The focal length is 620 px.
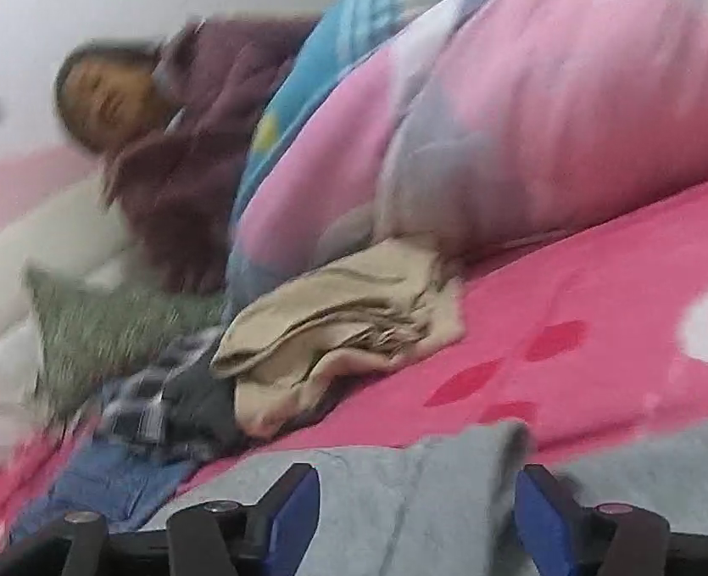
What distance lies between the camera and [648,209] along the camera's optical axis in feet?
1.664

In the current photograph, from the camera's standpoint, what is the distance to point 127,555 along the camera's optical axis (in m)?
0.083

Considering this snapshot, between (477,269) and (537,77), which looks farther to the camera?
(477,269)

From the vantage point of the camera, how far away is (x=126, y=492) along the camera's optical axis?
0.542 meters

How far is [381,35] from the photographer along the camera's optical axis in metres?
0.713

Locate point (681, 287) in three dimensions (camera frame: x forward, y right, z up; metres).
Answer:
(0.378, 0.213, 0.003)

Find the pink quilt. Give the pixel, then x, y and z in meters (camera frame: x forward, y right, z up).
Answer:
(658, 60), at (0.457, 0.245, 0.191)

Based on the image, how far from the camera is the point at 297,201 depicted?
72.7cm

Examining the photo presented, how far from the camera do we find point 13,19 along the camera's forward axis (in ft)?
4.343

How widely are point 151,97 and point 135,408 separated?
1.917 feet

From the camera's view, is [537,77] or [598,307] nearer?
[598,307]

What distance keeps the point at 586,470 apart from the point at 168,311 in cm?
90.0

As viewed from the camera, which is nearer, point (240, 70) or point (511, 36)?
point (511, 36)

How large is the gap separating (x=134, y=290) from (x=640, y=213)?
88.7cm

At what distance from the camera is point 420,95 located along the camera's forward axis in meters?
0.602

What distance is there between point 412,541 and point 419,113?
446 mm

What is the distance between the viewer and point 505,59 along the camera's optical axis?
549 mm

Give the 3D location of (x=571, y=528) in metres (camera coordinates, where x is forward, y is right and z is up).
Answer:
(0.084, 0.031, -0.035)
